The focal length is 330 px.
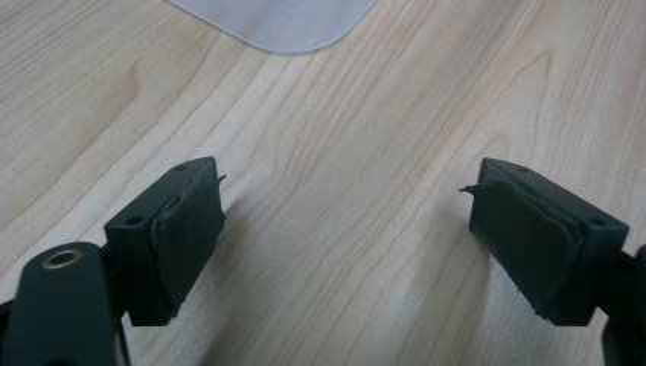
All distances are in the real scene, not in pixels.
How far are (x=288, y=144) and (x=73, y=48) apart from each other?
0.326ft

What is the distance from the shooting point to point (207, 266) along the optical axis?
0.315 ft

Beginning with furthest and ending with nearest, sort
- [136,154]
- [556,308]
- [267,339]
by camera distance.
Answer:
[136,154] > [267,339] > [556,308]

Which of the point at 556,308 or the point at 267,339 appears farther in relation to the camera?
the point at 267,339

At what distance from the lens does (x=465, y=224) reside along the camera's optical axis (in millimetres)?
102

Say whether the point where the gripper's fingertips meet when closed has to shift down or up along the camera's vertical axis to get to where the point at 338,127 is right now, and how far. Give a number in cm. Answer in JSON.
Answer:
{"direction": "up", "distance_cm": 2.2}

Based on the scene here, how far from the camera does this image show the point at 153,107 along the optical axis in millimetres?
120

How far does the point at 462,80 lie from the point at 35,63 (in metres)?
0.166

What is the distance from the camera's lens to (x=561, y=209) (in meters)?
0.064

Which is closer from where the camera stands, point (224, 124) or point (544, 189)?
point (544, 189)

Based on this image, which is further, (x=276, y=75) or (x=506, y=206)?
(x=276, y=75)

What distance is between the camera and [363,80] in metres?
0.126

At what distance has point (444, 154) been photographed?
4.42 inches

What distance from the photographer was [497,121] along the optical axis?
0.388ft

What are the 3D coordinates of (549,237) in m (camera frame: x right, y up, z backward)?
(0.044, -0.011, -0.064)

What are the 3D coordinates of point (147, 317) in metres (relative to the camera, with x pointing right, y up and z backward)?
(-0.035, -0.027, -0.065)

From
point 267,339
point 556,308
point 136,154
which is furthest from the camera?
point 136,154

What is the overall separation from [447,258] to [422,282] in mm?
11

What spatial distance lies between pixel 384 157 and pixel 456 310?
0.051 metres

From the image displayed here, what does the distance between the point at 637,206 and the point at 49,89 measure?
0.684 ft

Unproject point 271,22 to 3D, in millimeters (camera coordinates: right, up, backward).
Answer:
(-22, 68, -138)

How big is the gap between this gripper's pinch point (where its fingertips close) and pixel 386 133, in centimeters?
2.3

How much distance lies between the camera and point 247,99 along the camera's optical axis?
0.399 ft

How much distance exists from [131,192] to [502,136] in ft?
0.414

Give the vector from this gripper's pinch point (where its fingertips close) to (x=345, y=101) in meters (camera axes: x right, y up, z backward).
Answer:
(-0.002, 0.032, -0.010)

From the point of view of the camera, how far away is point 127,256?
0.062 meters

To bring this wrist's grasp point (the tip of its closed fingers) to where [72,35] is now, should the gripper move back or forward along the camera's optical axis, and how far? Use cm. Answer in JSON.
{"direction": "forward", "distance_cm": 2.3}
